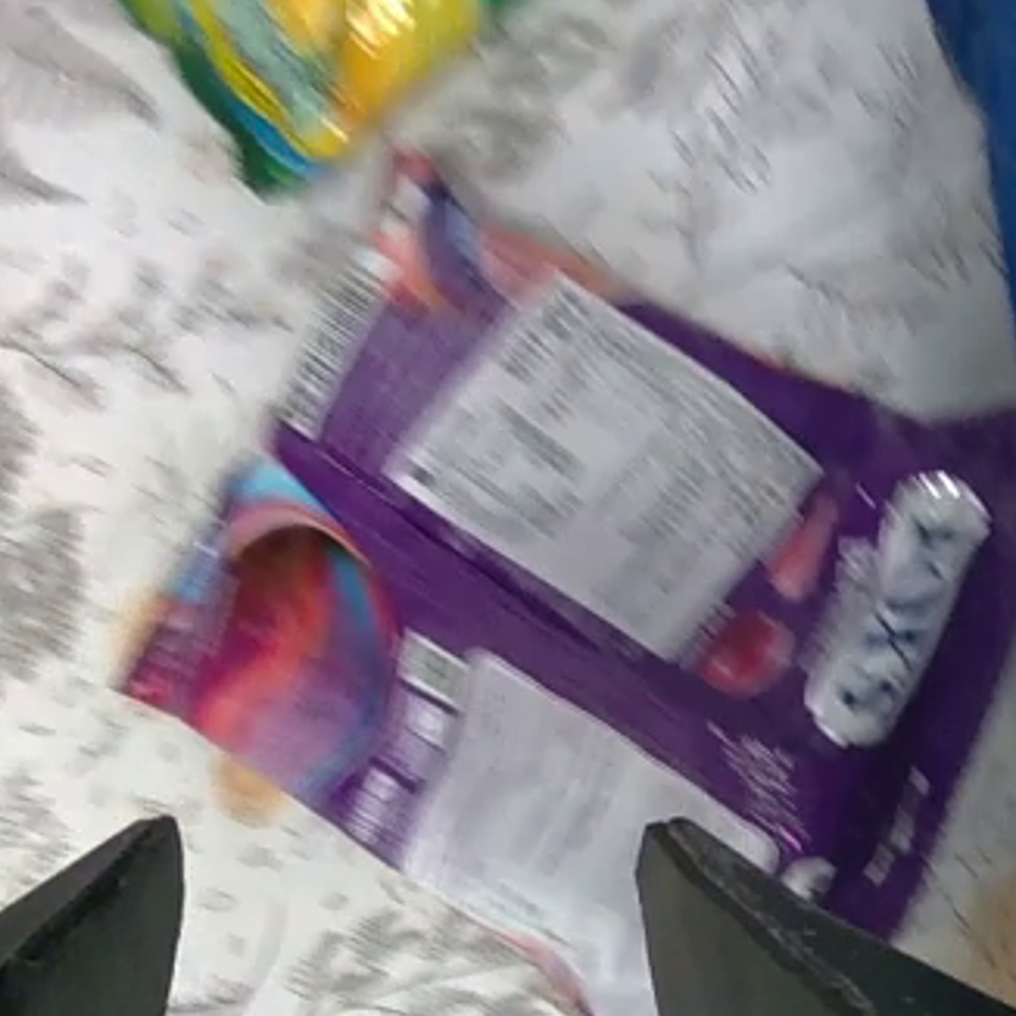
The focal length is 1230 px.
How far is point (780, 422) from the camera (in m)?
0.215
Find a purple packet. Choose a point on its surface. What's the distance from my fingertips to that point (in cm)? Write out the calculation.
Where the fingertips would meet: pixel (410, 846), depth: about 14.9 cm
Purple packet: pixel (624, 556), depth: about 21.0 cm
Forward = object depth - fingertip depth = 21.0 - 14.9 = 6.1 cm
Right of the fingertips: about 3.6 cm
Down from the fingertips: about -4.2 cm
Total distance = sqrt(forward^2 + right^2 + down^2) = sqrt(6.1^2 + 3.6^2 + (-4.2)^2) = 8.2 cm
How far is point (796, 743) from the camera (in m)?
0.194
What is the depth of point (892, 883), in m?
0.195
